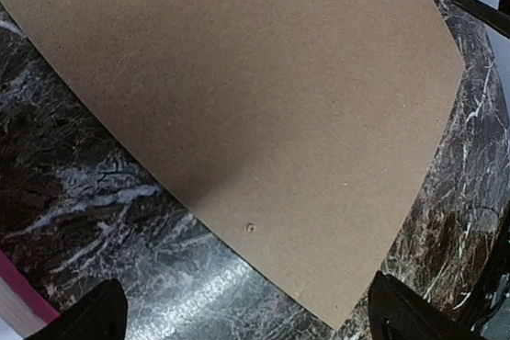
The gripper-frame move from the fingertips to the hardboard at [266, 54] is 1.0 cm to the right, 5.8 cm up and 10.2 cm forward.
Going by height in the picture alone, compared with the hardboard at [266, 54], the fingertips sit lower.
